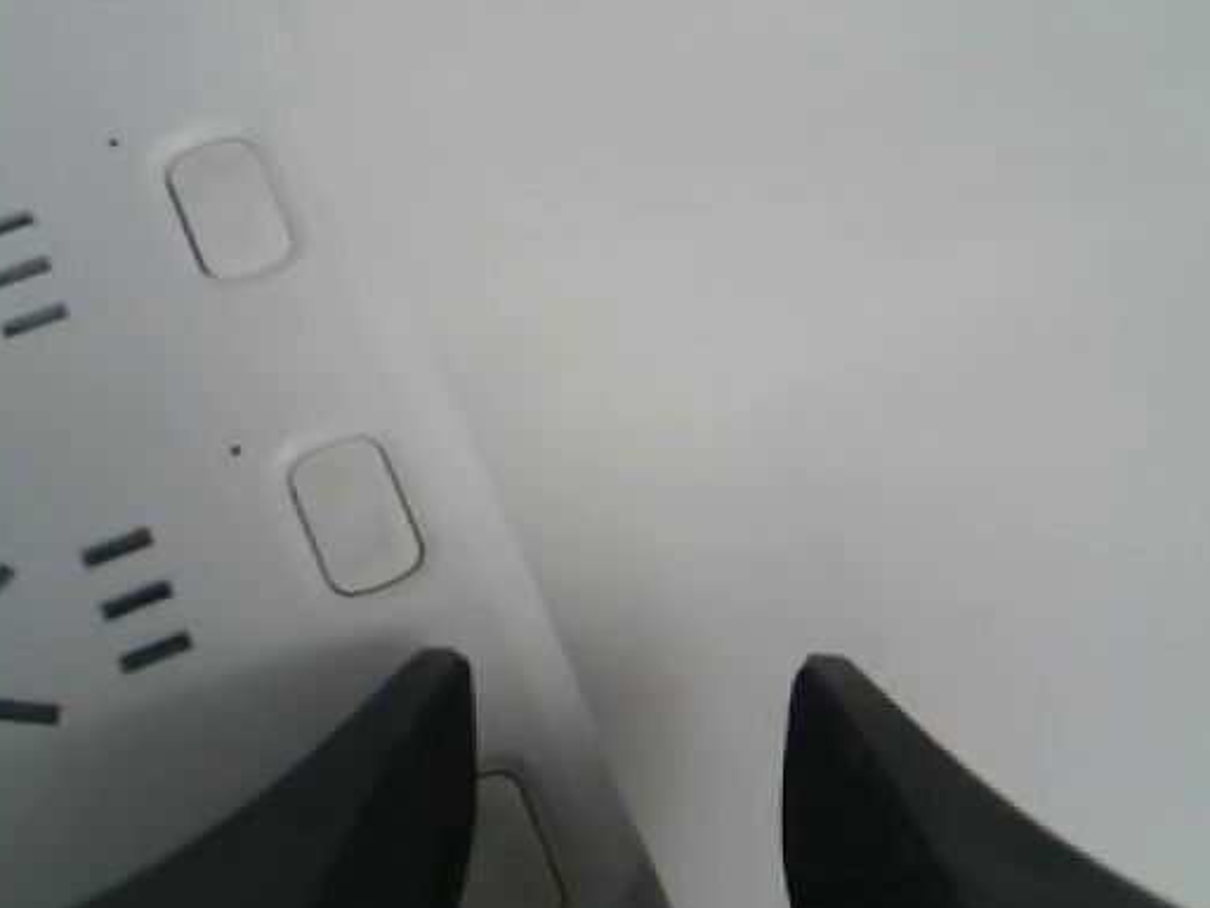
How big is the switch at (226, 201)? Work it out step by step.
True size: about 1.8 cm
Endpoints: (205, 148), (255, 275)
Size in the image = sqrt((255 - 205)^2 + (275 - 148)^2) = 136 px
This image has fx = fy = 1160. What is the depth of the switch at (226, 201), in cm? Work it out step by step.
Distance from the camera = focal length * true size / size in the image = 1160 * 1.8 / 136 = 15.4 cm
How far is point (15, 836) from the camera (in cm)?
12.3
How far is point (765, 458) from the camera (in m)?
0.169
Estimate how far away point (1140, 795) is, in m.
0.162
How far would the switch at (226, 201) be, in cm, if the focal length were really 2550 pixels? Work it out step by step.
Distance from the camera = focal length * true size / size in the image = 2550 * 1.8 / 136 = 33.8 cm
